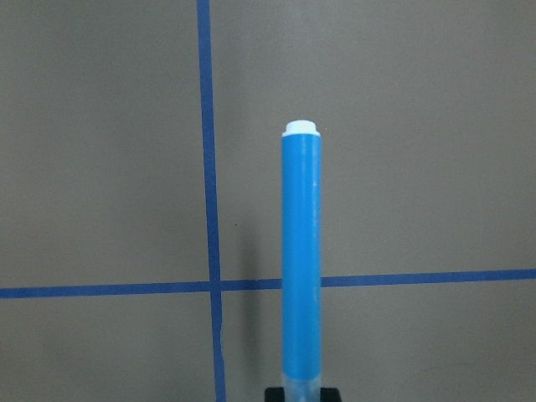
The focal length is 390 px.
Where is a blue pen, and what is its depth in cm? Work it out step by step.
Position in the image: (302, 141)
Edges: (282, 260), (320, 260)
Size in pixels = 320 − 282 = 38 px
Real size ≈ 1.3 cm
Depth = focal length × real size / size in pixels = 390 × 1.3 / 38 = 13.3 cm
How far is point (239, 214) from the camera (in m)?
0.345
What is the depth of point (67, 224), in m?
0.342
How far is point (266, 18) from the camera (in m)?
0.318
